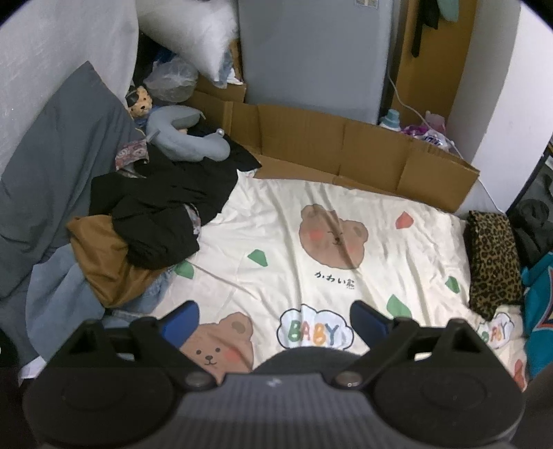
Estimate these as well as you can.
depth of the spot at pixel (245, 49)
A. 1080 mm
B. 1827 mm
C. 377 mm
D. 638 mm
D
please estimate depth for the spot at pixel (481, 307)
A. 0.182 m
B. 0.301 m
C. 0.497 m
C
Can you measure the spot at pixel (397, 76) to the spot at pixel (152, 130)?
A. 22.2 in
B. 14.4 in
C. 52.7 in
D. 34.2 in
D
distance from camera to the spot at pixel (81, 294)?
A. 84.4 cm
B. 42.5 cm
B
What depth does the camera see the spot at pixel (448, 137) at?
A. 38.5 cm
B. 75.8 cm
B
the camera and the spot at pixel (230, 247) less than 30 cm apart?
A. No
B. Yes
A
